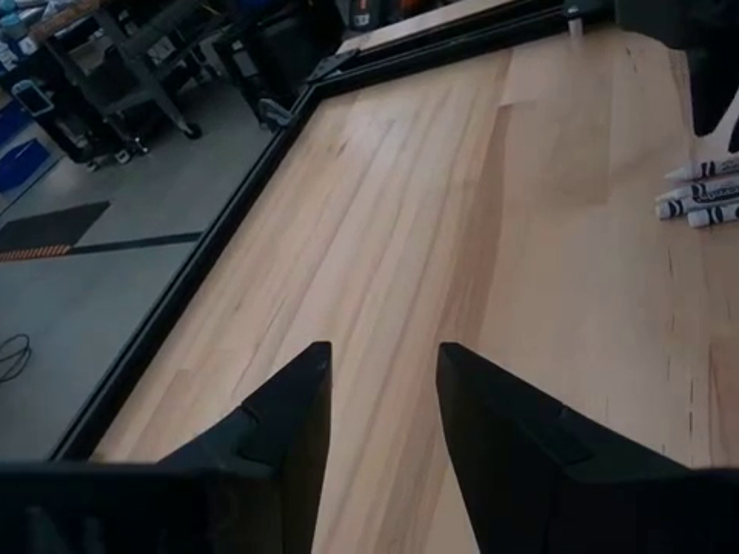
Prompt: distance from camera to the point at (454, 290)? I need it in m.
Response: Around 0.331 m

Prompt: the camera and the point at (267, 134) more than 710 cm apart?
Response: No

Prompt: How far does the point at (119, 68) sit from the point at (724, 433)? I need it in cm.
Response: Around 401.2 cm

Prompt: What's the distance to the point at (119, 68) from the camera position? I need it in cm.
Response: Around 339.7 cm

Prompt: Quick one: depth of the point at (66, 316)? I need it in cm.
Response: Around 240.1 cm

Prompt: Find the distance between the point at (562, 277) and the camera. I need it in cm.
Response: Around 30.3 cm

